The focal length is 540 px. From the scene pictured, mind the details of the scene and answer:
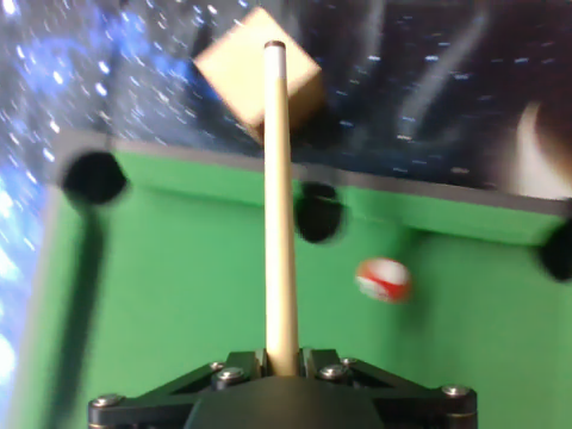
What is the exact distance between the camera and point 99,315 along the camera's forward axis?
0.34 metres

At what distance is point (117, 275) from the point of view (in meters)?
0.34

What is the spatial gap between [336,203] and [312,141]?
7.8 cm

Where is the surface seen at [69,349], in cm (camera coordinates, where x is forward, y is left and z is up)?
(33.3, 13.2, -8.3)

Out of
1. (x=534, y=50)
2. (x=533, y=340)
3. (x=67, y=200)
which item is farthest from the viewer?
(x=534, y=50)

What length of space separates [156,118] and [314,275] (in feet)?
0.60

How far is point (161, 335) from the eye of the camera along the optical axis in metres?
0.33

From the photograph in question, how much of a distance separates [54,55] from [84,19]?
37 millimetres

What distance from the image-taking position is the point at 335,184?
1.032ft

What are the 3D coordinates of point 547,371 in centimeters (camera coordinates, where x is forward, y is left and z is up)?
(29.8, -14.5, -8.7)

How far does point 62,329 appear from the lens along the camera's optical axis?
1.075 ft

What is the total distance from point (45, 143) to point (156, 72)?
0.335ft

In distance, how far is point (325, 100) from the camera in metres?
0.40

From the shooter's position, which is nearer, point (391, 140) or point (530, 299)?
point (530, 299)

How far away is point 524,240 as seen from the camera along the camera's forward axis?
0.30 metres

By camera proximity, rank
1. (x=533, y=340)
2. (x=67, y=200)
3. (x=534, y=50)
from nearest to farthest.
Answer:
(x=533, y=340) → (x=67, y=200) → (x=534, y=50)

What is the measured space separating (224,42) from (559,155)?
239 millimetres

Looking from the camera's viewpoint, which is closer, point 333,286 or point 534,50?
point 333,286

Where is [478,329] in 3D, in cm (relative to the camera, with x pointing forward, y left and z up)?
(30.7, -11.0, -6.5)

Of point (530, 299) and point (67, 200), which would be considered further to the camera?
point (67, 200)

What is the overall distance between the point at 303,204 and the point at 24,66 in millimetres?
264

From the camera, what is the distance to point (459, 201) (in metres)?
0.30

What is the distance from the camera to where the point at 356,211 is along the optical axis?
1.030 feet
